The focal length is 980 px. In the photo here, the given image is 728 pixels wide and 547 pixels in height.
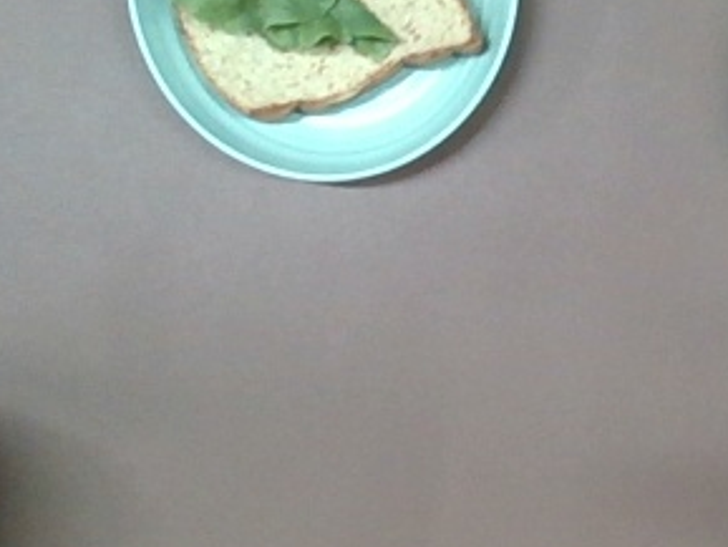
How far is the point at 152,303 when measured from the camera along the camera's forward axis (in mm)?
579

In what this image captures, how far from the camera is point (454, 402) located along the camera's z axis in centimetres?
54.3

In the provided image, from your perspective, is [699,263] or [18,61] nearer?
[699,263]

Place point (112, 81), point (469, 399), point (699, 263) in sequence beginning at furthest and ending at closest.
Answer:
point (112, 81) > point (469, 399) > point (699, 263)

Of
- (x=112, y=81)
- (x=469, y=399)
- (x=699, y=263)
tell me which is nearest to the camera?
(x=699, y=263)

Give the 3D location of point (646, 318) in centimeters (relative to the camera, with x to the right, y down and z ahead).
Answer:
(15.3, 2.4, 51.6)

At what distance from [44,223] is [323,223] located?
15.8cm

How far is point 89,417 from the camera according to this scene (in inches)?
23.32

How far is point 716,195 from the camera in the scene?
19.83 inches

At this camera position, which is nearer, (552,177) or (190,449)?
(552,177)

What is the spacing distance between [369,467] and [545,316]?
133 millimetres

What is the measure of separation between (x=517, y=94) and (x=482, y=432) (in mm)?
184

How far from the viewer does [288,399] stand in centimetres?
56.5

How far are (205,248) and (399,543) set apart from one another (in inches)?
7.78

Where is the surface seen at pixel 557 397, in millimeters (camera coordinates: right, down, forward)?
(107, 68, 529)

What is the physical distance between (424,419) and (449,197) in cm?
12.3

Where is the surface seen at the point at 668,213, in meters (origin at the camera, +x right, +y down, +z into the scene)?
(0.162, -0.033, 0.510)

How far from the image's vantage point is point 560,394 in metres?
0.529

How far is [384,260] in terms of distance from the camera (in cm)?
54.8

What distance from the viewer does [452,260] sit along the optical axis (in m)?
0.539

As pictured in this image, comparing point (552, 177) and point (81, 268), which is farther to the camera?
point (81, 268)

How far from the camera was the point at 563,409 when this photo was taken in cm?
52.9

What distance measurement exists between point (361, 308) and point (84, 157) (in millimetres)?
172
